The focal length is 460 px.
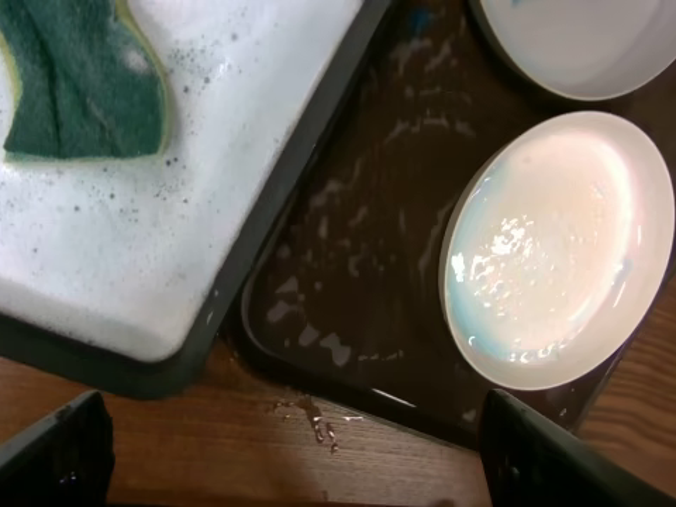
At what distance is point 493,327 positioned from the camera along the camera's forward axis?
1.059ft

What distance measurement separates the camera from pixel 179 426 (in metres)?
0.260

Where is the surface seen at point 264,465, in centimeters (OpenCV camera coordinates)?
(-4.7, 13.5, 28.7)

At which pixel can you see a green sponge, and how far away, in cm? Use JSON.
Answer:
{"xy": [76, 85], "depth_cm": 17.5}

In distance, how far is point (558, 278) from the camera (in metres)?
0.334

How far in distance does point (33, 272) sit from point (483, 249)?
0.258m

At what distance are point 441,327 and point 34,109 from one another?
25.6cm

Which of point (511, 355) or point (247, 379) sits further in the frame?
point (511, 355)

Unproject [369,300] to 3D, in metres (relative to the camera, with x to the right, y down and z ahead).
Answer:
(0.019, 0.029, 0.283)

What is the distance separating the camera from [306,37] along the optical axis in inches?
8.79

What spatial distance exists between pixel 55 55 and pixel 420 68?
183mm

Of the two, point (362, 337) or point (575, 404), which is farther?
point (575, 404)

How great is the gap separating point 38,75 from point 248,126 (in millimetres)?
92

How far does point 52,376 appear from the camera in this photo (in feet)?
0.744

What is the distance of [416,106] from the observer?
26.5 centimetres

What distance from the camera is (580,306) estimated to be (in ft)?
1.143

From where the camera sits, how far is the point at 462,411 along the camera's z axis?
0.332 m

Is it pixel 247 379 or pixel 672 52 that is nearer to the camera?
pixel 247 379
